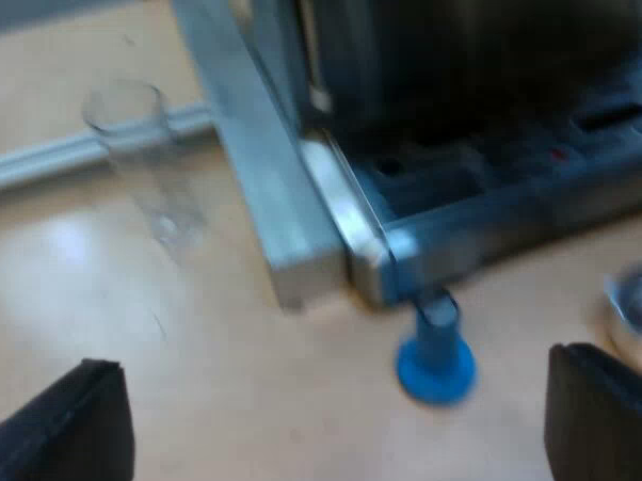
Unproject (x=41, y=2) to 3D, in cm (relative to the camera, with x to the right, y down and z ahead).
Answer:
(-47.2, -40.1, 110.9)

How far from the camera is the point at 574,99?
48.8 centimetres

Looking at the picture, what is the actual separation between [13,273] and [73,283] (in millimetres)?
52

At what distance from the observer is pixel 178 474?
0.392 meters

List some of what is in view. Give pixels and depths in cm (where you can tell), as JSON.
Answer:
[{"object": "clear measuring glass", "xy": [143, 159]}, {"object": "blue tamper", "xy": [436, 351], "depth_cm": 38.0}, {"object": "holder", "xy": [639, 303], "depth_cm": 41.4}, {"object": "espresso machine", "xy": [399, 196], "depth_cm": 44.2}]

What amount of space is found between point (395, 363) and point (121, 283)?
217 mm

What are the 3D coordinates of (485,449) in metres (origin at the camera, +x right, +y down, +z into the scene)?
(0.098, 0.124, 0.384)

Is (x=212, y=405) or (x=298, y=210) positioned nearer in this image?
(x=212, y=405)

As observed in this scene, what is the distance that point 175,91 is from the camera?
25.21 inches

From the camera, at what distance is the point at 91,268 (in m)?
0.505

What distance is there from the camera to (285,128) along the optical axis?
50.8cm

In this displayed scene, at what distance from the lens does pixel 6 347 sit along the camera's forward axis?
46.4cm

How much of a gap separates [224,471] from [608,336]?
0.855 ft

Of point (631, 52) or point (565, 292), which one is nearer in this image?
point (565, 292)

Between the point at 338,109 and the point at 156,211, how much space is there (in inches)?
6.16

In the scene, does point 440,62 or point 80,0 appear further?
point 80,0

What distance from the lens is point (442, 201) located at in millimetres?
436

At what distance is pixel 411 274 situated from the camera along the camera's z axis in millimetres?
430
